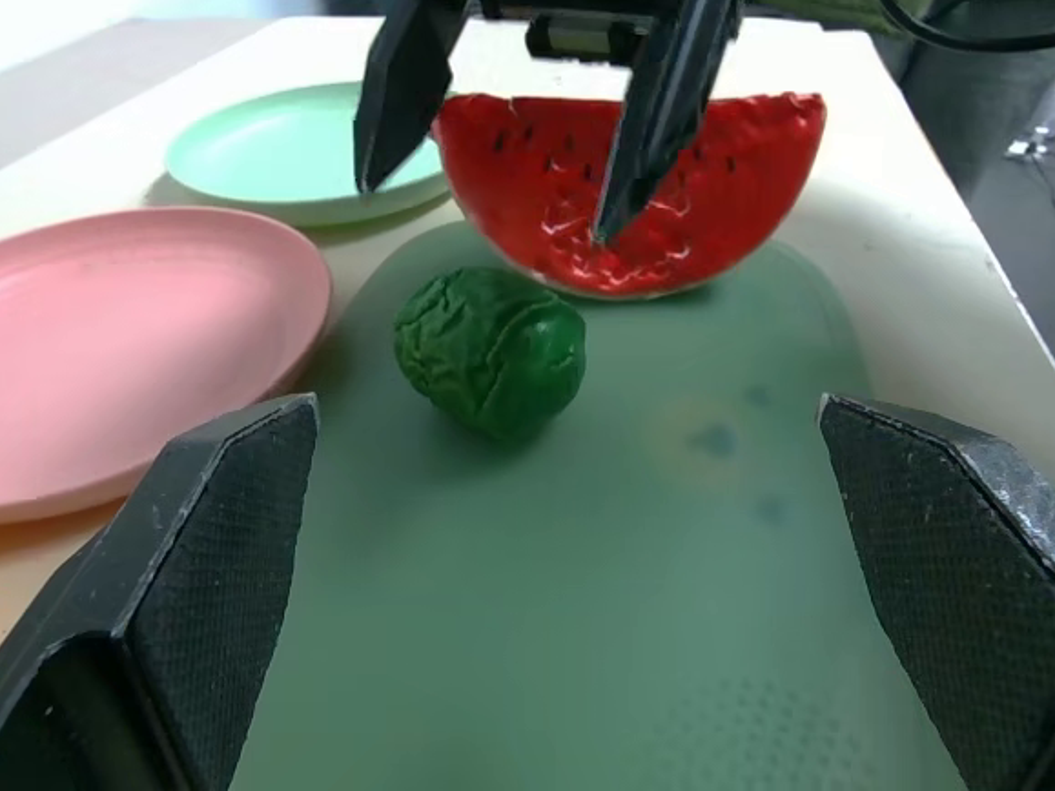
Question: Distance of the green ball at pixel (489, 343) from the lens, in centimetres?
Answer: About 21.9 centimetres

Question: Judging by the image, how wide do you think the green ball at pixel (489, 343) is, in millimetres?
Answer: About 64 millimetres

